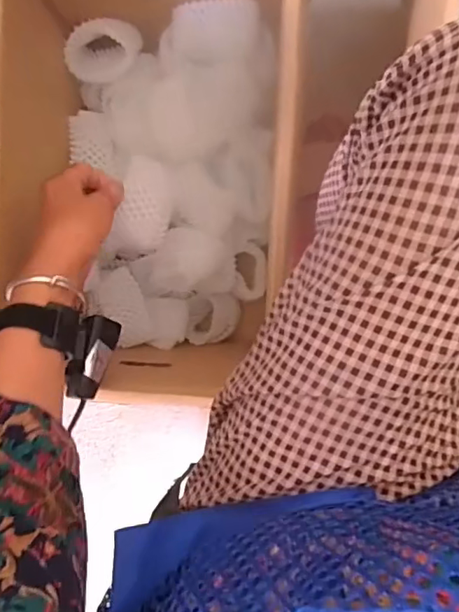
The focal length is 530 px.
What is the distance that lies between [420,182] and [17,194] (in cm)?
39.6

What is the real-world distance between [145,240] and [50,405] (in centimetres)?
20.4

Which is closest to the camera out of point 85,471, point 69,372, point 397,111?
point 397,111

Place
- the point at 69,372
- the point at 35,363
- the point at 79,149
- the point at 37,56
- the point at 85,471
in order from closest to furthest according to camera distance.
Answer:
the point at 35,363, the point at 69,372, the point at 37,56, the point at 79,149, the point at 85,471

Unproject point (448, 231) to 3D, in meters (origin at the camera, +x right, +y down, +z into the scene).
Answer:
(0.106, -0.036, 0.262)

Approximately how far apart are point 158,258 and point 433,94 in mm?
394

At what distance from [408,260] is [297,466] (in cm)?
12.9

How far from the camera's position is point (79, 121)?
2.077 ft

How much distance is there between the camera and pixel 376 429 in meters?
0.292

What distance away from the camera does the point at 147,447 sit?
29.51 inches

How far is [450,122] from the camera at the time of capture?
0.251 m

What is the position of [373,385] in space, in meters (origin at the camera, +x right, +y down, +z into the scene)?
(0.075, 0.042, 0.281)

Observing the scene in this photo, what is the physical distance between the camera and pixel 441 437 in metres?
0.308

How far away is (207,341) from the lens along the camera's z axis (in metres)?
0.649

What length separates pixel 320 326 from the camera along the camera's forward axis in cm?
29.2

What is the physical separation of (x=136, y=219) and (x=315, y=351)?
0.278 metres

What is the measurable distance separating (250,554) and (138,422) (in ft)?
1.788

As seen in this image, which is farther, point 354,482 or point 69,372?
point 69,372

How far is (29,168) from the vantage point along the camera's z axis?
1.764ft

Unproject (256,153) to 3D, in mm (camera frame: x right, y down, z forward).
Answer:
(31, -178, 615)

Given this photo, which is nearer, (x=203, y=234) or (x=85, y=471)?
(x=203, y=234)

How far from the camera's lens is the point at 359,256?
27.9cm
